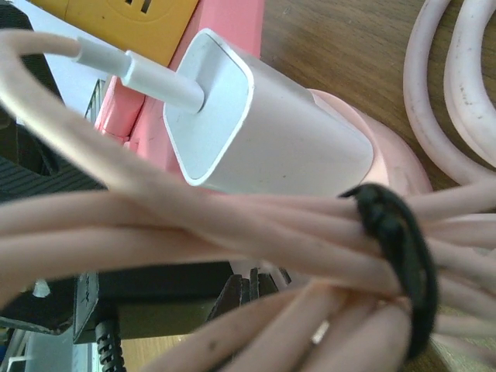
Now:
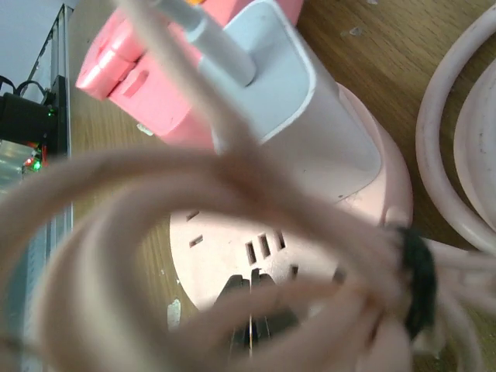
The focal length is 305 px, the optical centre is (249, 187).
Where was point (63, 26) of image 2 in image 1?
[98, 96]
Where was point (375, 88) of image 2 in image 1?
[302, 43]
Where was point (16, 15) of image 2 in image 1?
[64, 95]
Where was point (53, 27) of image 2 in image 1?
[92, 99]
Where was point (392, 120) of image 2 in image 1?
[314, 59]
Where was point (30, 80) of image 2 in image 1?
hidden
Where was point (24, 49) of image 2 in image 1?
hidden
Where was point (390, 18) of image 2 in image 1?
out of view
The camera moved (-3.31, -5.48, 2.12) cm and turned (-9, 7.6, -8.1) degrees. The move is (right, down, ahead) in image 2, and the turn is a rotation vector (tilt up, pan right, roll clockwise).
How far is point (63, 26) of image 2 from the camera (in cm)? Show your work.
Match in image 1: (98, 96)
Lens distortion: small
With the camera's turn undone = (98, 96) rotated by (9, -7.6, 8.1) degrees = (51, 3)
Shift in y = 3 - 26 = -23 px
Pixels from centre = 3 - 187 = -184 px
Depth = (focal length * move down - pixels from centre * move ahead) / shift = (305 * (-5.48) - (-184) * 2.12) / (-23) = (-1671.4 - (-390.08)) / (-23) = -1281.32 / (-23) = 55.7 cm
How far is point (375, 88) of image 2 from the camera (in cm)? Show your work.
Match in image 1: (302, 43)
Lens distortion: small
With the camera's turn undone = (302, 43) rotated by (9, -7.6, 8.1) degrees = (289, -10)
Shift in y = -10 - 88 = -98 px
Pixels from centre = -10 - 187 = -197 px
Depth = (focal length * move down - pixels from centre * move ahead) / shift = (305 * (-5.48) - (-197) * 2.12) / (-98) = (-1671.4 - (-417.64)) / (-98) = -1253.76 / (-98) = 12.8 cm
